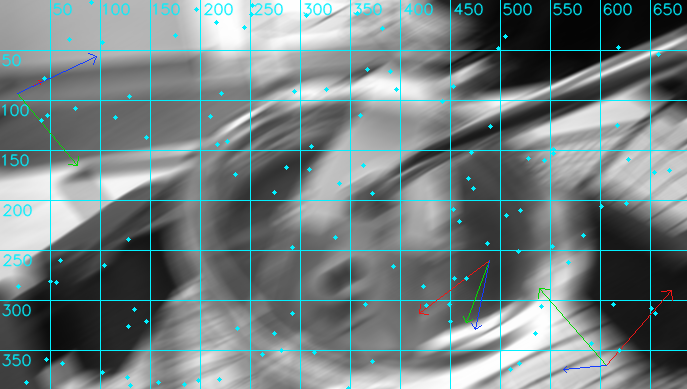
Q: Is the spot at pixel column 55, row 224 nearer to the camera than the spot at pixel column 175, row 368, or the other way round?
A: spot at pixel column 175, row 368
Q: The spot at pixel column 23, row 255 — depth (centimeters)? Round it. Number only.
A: 27
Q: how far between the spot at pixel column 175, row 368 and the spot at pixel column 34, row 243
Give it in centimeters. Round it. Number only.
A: 16
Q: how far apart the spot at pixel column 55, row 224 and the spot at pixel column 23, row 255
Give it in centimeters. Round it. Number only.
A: 3
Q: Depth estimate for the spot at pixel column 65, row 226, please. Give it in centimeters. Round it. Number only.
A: 29
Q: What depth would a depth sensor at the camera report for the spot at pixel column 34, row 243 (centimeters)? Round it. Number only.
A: 27
